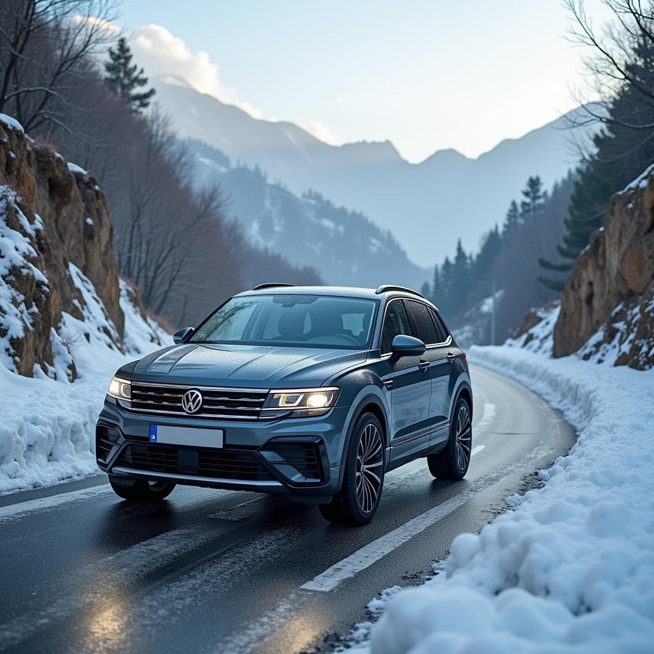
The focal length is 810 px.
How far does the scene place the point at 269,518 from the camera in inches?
258

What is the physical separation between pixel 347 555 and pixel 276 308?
268cm

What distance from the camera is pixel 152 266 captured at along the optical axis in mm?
46844

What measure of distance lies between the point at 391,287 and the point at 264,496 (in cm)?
237

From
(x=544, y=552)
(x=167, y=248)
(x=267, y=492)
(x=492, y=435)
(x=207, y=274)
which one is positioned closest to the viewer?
(x=544, y=552)

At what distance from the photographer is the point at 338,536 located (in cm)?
606

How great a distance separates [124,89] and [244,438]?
188 ft

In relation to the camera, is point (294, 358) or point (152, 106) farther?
point (152, 106)

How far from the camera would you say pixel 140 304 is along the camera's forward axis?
28.5m

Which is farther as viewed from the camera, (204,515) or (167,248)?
(167,248)

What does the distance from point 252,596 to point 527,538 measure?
1646mm

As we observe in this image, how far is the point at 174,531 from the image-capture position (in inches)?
235

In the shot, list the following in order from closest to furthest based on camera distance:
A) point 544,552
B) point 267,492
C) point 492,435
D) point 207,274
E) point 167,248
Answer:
point 544,552 < point 267,492 < point 492,435 < point 167,248 < point 207,274

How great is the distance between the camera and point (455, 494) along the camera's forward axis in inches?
315

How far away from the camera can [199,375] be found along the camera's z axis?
19.3 ft

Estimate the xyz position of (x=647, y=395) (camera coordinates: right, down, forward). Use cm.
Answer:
(593, 126, 1495)

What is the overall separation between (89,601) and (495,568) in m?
2.18

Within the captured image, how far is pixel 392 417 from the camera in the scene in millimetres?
6840

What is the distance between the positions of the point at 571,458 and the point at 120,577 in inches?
176

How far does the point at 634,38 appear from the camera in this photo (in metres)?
21.3

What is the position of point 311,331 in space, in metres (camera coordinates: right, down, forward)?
(-0.13, 0.04, 7.07)

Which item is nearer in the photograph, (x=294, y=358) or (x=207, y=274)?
(x=294, y=358)

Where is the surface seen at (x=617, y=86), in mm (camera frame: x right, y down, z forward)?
(8825, -7311, 24562)
